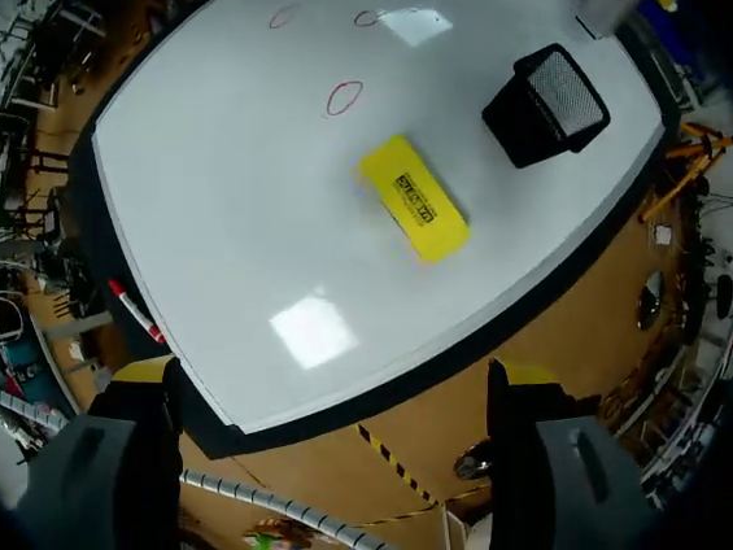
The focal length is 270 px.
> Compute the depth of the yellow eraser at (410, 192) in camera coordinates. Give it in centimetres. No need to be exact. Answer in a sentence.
The yellow eraser at (410, 192) has a depth from the camera of 22 cm.
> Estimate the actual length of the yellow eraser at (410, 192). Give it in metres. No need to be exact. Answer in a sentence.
The overall length of the yellow eraser at (410, 192) works out to 0.11 m.
